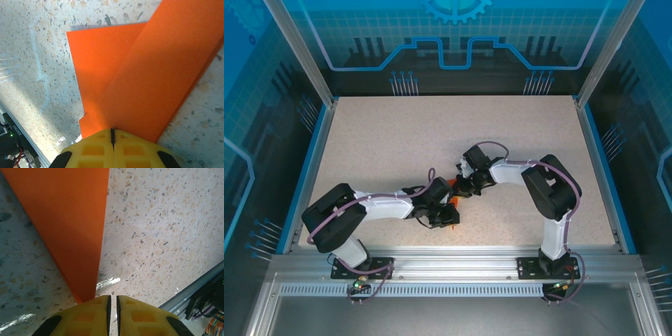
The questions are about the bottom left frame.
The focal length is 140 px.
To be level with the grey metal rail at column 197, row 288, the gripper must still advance 14.0 centimetres.
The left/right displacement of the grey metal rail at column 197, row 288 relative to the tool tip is 16.6 centimetres right.
